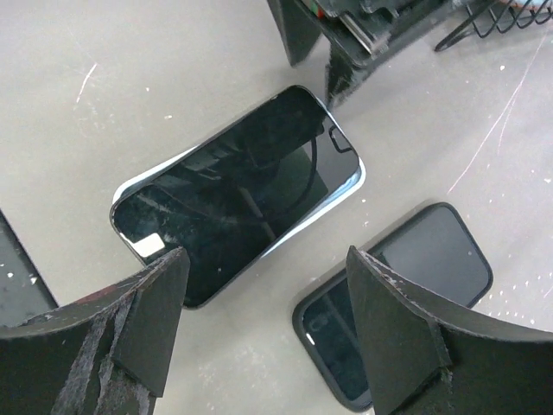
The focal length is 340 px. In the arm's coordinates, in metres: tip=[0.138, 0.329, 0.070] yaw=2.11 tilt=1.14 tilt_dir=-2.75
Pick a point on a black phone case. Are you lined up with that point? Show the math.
Black phone case: pixel (306, 302)
Spot straight below the gripper: (242, 264)
Error right in the image ≈ 0.042 m
Error up in the image ≈ -0.021 m
Image right, in the arm's axes = (cos(yaw), sin(yaw)) = (cos(2.11), sin(2.11)) = (-0.513, 0.858)
Image up, in the arm's axes = (-sin(yaw), cos(yaw)) = (-0.858, -0.513)
Move = error right × image right + error up × image up = 0.042 × (-0.513, 0.858) + (-0.021) × (-0.858, -0.513) = (-0.004, 0.047) m
Goal = tip + move = (0.138, 0.329) + (-0.004, 0.047) = (0.134, 0.376) m
Distance to move = √((-0.004)² + 0.047²) = 0.047 m
Lined up (within 0.02 m)? 0.047 ≥ 0.02, so no
